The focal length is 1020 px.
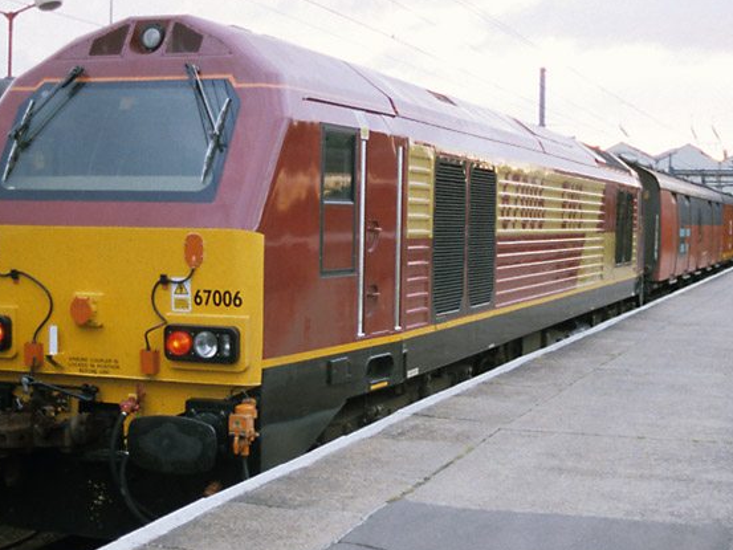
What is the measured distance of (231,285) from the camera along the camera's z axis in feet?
18.9

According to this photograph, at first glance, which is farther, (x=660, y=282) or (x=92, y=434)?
(x=660, y=282)

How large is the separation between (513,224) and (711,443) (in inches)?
144

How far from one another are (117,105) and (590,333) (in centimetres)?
928

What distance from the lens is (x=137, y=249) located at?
5964 millimetres

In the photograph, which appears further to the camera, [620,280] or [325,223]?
[620,280]

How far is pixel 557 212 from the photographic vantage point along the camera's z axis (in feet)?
40.7

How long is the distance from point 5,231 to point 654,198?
18298 mm

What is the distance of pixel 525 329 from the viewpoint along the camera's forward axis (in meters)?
11.3

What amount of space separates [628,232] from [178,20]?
40.3 ft

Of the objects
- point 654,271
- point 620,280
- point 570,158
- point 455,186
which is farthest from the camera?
point 654,271

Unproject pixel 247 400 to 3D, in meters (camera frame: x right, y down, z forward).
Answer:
(-0.68, 0.72, 5.83)

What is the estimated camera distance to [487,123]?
10191mm

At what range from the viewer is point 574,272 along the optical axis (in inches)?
535

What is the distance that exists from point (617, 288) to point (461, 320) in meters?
8.16

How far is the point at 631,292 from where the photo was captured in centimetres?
1820

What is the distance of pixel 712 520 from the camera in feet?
17.9

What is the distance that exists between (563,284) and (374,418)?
5.70m

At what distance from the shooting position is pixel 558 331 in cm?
1410

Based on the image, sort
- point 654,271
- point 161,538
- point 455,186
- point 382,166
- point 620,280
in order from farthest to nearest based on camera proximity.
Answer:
point 654,271, point 620,280, point 455,186, point 382,166, point 161,538

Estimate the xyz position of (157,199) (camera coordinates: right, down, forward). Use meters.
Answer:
(-1.23, -0.44, 6.01)

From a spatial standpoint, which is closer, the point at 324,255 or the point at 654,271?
the point at 324,255

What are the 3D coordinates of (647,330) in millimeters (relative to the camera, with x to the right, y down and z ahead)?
(4121, 815, 15104)
